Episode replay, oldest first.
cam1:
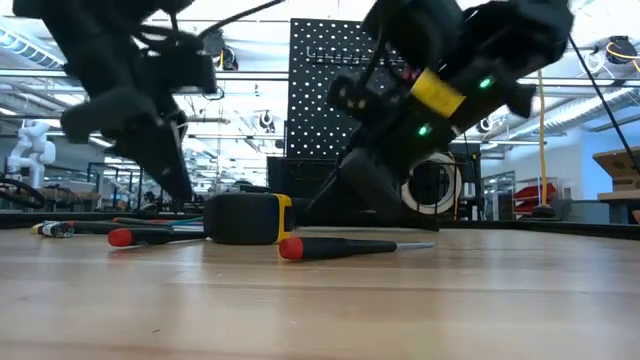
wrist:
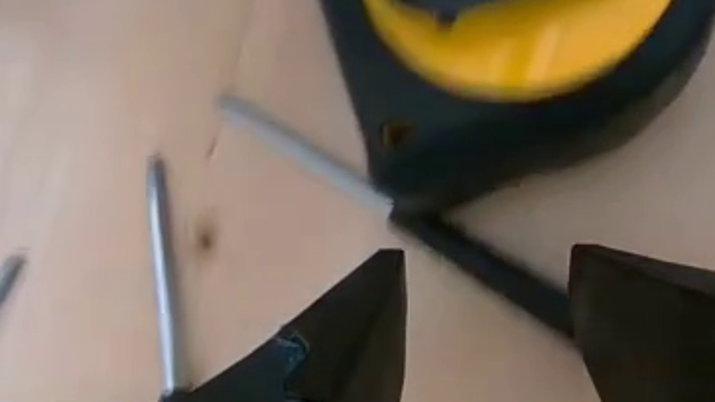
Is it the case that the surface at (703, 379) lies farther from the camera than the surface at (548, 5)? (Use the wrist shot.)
No
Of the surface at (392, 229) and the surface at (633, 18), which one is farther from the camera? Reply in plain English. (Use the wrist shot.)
Between the surface at (633, 18) and the surface at (392, 229), the greater distance from the camera belongs to the surface at (392, 229).
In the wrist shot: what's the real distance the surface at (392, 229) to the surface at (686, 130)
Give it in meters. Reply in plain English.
The surface at (392, 229) and the surface at (686, 130) are 0.074 m apart.
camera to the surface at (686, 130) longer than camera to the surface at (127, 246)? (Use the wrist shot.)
No
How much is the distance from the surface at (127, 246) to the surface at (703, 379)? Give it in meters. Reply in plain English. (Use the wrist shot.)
The actual distance between the surface at (127, 246) and the surface at (703, 379) is close to 0.156 m.
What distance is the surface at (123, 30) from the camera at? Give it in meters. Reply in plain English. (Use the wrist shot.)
The surface at (123, 30) appears at a camera distance of 0.193 m.
